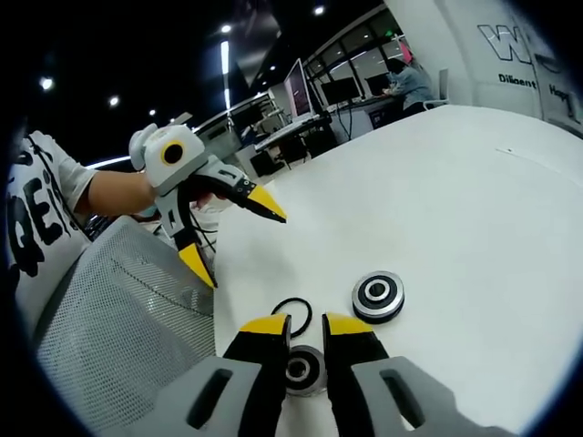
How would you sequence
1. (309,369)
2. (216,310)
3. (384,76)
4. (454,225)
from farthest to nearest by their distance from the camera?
(384,76)
(216,310)
(454,225)
(309,369)

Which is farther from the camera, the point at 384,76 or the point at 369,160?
the point at 384,76

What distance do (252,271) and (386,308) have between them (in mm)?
181

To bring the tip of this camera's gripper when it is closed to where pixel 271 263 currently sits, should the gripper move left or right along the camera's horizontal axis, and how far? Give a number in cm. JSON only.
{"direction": "left", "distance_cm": 4.2}

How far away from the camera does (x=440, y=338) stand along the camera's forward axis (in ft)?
0.30

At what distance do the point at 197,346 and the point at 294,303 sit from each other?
0.469 feet

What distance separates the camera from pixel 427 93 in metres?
1.26

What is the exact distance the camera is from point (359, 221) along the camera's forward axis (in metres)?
0.24

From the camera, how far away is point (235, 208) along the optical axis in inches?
19.67

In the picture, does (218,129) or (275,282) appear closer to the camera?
(275,282)

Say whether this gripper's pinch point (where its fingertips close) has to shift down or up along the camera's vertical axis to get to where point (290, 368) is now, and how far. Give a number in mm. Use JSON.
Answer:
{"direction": "down", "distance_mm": 41}

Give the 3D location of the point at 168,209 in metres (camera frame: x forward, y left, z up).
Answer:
(0.180, 0.148, 0.014)

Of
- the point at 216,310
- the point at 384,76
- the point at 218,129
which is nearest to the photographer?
the point at 216,310

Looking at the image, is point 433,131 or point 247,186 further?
point 433,131

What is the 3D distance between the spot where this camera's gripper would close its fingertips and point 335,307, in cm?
4.3

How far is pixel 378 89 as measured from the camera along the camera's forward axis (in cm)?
247.2

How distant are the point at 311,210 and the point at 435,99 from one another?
2.05 m

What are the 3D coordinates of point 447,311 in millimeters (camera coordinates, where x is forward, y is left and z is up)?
(102, -113, -68)

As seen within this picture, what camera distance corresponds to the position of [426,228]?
0.18 metres

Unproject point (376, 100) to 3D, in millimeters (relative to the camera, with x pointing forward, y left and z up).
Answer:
(1659, -830, 1320)

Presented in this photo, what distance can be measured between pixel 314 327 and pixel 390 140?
1.606ft

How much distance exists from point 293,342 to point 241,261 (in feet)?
0.54

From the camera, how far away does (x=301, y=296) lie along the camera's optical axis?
0.600ft

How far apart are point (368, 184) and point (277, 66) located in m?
4.87

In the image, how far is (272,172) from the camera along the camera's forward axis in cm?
360.0

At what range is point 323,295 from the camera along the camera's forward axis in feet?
0.57

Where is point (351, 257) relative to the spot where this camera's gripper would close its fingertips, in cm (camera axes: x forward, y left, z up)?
(7.2, -5.0, 2.5)
